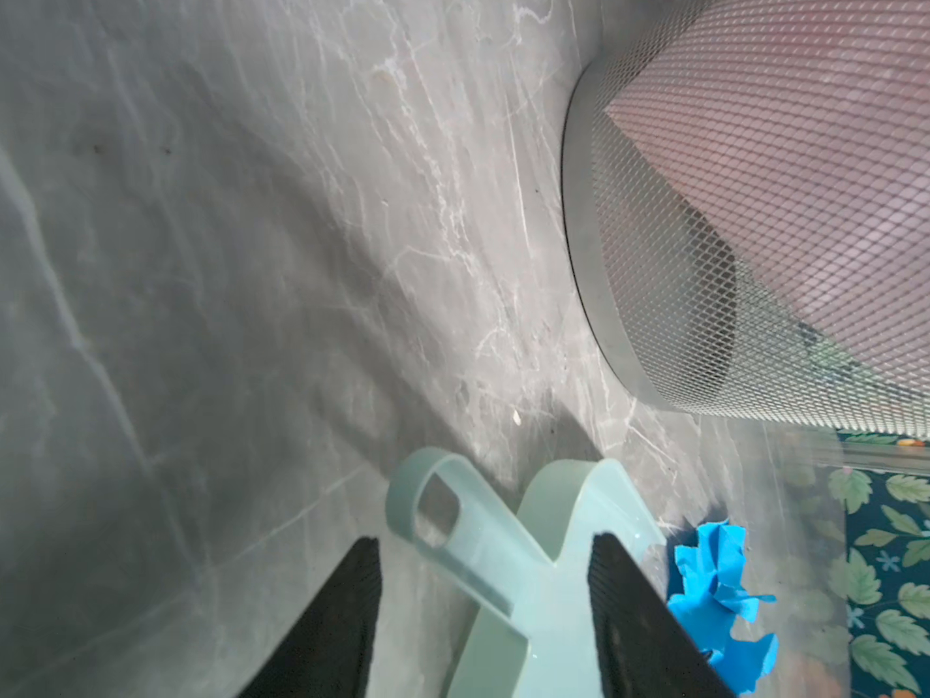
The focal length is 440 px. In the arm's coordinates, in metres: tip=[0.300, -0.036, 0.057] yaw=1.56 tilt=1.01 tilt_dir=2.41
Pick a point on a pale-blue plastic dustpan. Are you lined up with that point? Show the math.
Pale-blue plastic dustpan: pixel (517, 560)
Where the gripper would land if lowered vertically: (366, 529)
Error right in the image ≈ 0.032 m
Error up in the image ≈ -0.009 m
Image right, in the arm's axes = (cos(yaw), sin(yaw)) = (cos(1.56), sin(1.56)) = (0.011, 1.000)
Image up, in the arm's axes = (-sin(yaw), cos(yaw)) = (-1.000, 0.011)
Move = error right * image right + error up * image up = 0.032 * (0.011, 1.000) + (-0.009) * (-1.000, 0.011) = (0.009, 0.032) m
Target = tip + move = (0.300, -0.036) + (0.009, 0.032) = (0.309, -0.004) m
Distance to move = sqrt(0.009^2 + 0.032^2) = 0.033 m
Lined up (within 0.02 m)? 0.033 >= 0.02, so no
